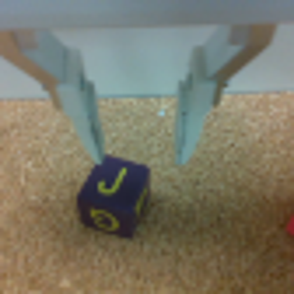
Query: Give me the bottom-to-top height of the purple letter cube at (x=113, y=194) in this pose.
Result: Approx. 3.5 centimetres.
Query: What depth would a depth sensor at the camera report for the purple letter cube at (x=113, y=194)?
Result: Approx. 21.6 centimetres.
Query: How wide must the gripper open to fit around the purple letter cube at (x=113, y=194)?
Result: Approx. 3.7 centimetres.
